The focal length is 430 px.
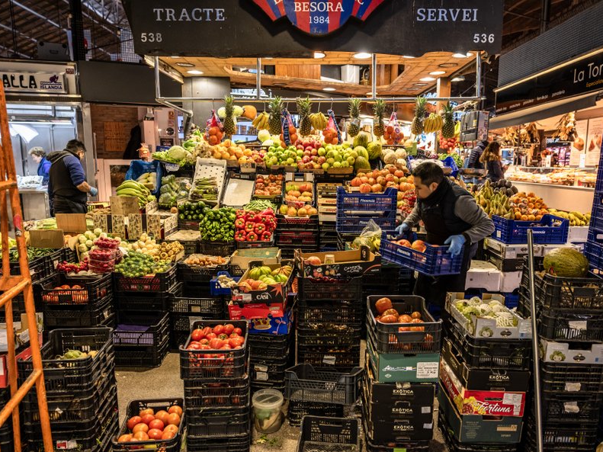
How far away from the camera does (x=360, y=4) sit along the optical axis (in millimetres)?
4839

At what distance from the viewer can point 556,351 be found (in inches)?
114

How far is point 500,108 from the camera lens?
509 inches

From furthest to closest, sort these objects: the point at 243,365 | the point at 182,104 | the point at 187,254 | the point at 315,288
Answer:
the point at 182,104 → the point at 187,254 → the point at 315,288 → the point at 243,365

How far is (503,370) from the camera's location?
9.72ft

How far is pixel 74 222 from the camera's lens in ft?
19.1

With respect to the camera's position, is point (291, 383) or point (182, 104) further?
point (182, 104)

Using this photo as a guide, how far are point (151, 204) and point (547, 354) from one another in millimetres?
5583

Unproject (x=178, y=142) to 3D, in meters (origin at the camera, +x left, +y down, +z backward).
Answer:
(4.31, -2.93, -15.23)

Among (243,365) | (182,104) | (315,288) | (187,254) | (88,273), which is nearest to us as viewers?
(243,365)

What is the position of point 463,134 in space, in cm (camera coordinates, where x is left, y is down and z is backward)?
(-263, -148, -692)

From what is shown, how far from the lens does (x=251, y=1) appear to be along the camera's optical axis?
486 cm

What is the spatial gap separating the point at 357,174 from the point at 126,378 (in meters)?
4.52

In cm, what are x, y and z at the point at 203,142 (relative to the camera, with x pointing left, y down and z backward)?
(165, -140, -735)

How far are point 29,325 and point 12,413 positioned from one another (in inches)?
27.3

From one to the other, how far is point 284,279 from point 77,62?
923 cm

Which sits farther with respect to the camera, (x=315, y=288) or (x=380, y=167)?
(x=380, y=167)

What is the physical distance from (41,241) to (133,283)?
1494 mm

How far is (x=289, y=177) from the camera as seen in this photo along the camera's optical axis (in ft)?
23.5

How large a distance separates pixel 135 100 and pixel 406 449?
10.3m

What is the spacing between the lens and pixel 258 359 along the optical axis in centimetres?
381

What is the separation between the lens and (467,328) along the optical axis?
3051 millimetres

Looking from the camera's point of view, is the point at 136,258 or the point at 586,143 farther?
the point at 586,143
